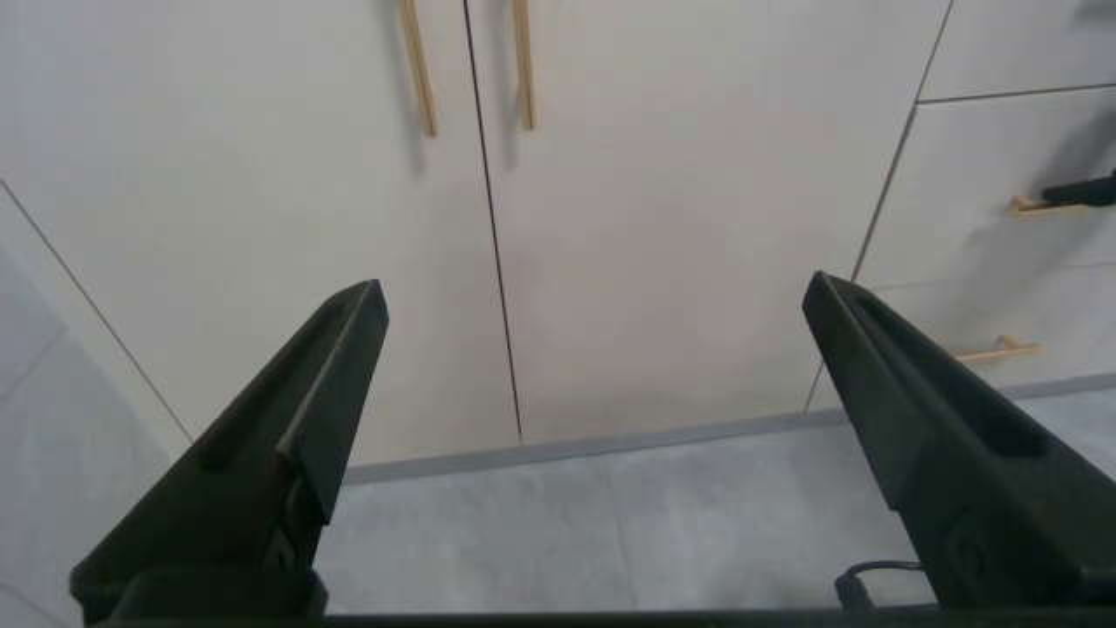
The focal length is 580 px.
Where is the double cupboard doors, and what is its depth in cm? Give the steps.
Position in the image: (471, 210)
Opposite edges: (40, 232), (865, 232)
Size in the image = 865 - 40 = 825 px
Physical size ≈ 77.2 cm
Depth = focal length · physical size / size in the image = 580 · 77.2 / 825 = 54.3 cm
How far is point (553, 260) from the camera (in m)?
0.582
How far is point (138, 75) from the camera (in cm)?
41.9
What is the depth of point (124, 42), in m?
0.404
